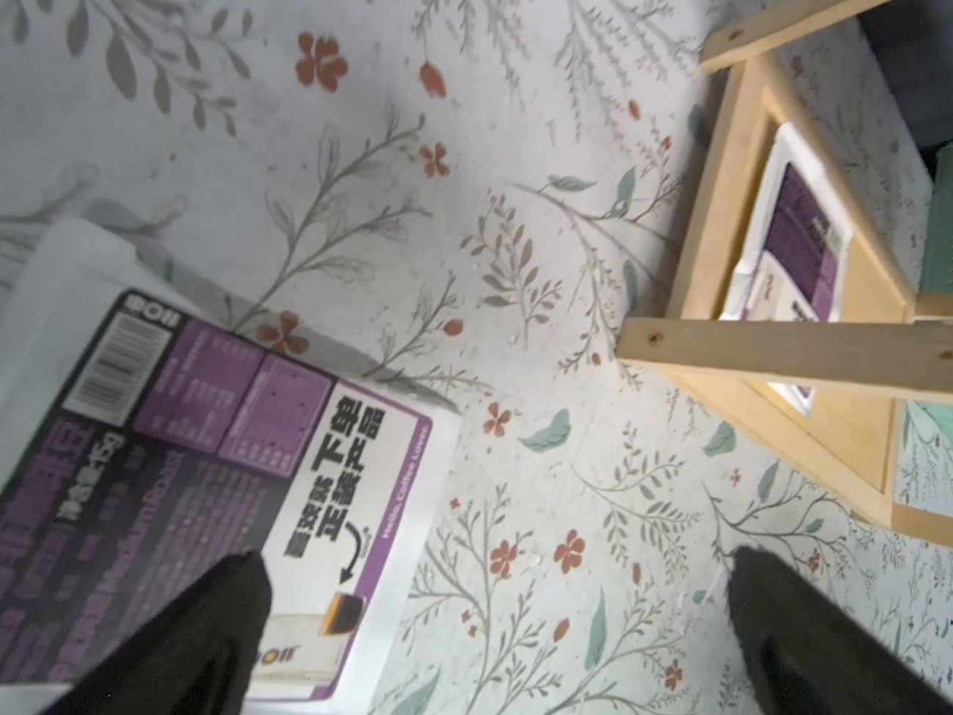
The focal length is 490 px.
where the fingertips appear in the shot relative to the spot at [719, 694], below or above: above
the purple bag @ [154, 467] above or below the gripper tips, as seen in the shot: above
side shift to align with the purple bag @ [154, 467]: 7.7 centimeters to the left
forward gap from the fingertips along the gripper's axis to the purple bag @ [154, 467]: 2.2 centimeters
